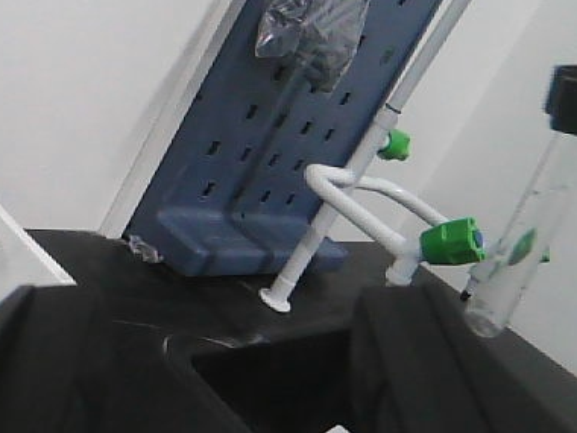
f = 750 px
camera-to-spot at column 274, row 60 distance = 0.865 m
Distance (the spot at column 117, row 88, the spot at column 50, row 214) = 0.157 m
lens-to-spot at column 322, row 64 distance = 0.834 m
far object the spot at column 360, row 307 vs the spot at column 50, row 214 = The spot at column 50, row 214
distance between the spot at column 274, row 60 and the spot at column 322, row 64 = 0.064 m
